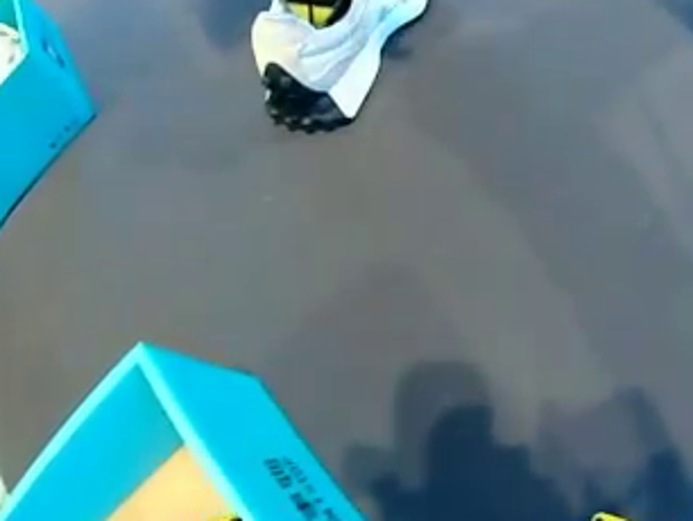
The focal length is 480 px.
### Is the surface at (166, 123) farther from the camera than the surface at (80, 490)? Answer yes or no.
yes

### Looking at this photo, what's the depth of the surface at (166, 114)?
Roughly 491mm from the viewpoint.

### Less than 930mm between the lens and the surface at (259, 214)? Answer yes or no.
yes

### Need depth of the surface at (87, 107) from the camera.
It's 519mm away.

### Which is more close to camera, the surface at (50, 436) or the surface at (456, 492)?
That would be the surface at (456, 492).

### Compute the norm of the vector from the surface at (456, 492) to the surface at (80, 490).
I'd say 275mm.

